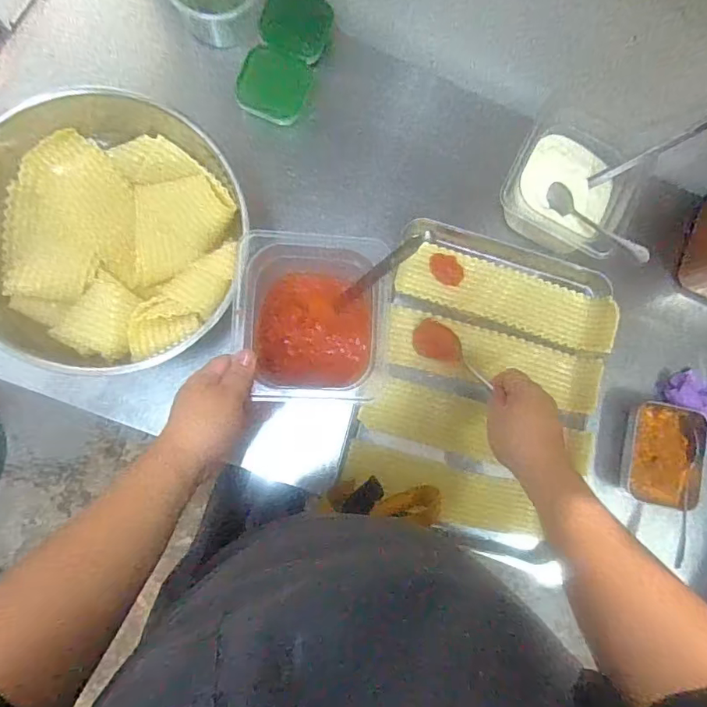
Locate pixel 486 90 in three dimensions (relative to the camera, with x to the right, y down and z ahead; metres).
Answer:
(0.184, -0.357, 0.696)

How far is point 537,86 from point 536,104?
22mm

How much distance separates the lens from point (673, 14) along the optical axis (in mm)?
525

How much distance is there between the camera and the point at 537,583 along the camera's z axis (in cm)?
61.1

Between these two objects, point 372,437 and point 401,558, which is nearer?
point 401,558

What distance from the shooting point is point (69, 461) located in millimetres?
1395

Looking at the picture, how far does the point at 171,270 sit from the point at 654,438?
25.83 inches

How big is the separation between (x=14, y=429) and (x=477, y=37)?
53.11 inches

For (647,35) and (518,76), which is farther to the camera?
(518,76)

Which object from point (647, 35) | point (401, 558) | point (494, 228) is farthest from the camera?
point (494, 228)

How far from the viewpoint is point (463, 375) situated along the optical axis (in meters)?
0.661

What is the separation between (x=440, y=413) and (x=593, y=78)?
455 millimetres

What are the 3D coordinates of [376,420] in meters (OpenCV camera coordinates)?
(0.031, 0.088, 0.654)

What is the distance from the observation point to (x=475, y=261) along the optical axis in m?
0.687

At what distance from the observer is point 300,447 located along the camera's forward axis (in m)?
0.800

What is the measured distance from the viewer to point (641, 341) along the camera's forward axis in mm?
685

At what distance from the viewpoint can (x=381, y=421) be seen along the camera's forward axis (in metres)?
0.657

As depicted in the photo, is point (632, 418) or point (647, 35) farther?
point (632, 418)

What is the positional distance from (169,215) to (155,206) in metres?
0.019

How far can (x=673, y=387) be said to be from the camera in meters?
0.677

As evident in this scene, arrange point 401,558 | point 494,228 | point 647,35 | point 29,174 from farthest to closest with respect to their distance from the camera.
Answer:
point 494,228, point 29,174, point 647,35, point 401,558

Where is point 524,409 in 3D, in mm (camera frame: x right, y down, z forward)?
(182, 60, 521)

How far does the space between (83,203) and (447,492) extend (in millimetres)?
571
